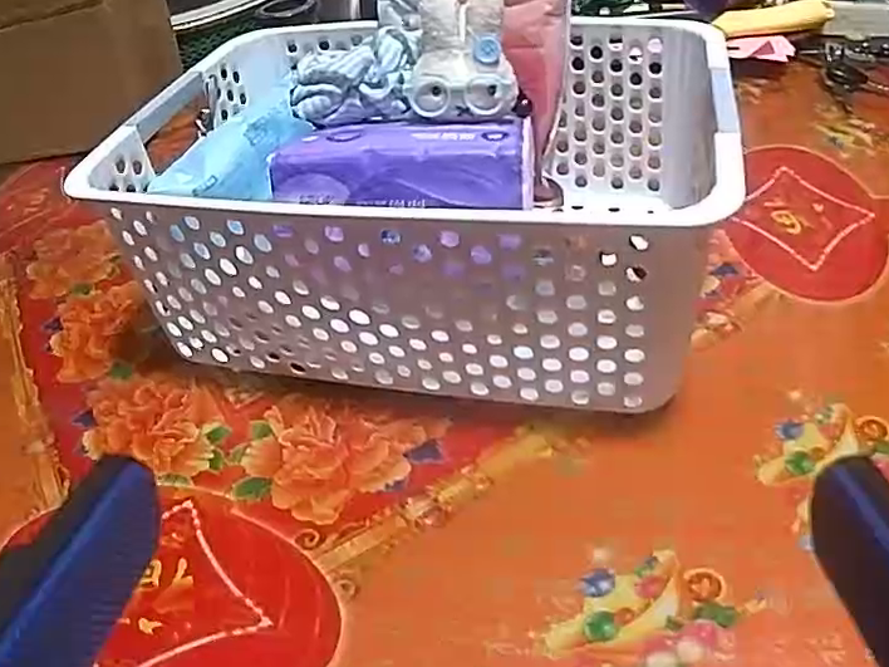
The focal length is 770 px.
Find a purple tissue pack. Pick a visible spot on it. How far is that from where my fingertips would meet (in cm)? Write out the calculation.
Where the fingertips would meet: pixel (490, 446), depth ≈ 12.9 cm
Purple tissue pack: pixel (401, 165), depth ≈ 35.2 cm
Forward = object depth - fingertip depth = 35.2 - 12.9 = 22.3 cm
Right of the fingertips ≈ -3.9 cm
Down from the fingertips ≈ -6.8 cm
Total distance = √(forward² + right² + down²) = √(22.3² + (-3.9)² + (-6.8)²) = 23.6 cm
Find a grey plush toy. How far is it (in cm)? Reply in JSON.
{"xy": [463, 58], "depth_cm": 36.2}
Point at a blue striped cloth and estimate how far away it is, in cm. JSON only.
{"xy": [344, 83], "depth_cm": 38.1}
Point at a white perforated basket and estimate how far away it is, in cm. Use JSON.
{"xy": [420, 303], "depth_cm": 31.1}
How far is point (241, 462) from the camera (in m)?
0.347
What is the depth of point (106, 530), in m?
0.090
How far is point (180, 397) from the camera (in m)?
0.386
